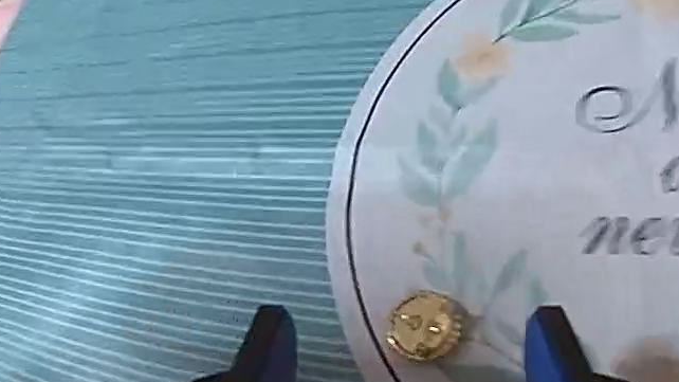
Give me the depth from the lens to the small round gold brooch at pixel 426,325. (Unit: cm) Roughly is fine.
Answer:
Looks like 17 centimeters.
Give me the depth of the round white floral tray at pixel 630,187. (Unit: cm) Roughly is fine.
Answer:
Looks like 17 centimeters.
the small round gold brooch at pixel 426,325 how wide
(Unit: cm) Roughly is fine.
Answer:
Somewhere near 2 centimeters.
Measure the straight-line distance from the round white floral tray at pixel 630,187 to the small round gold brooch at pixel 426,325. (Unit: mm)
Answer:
That's roughly 67 millimeters.
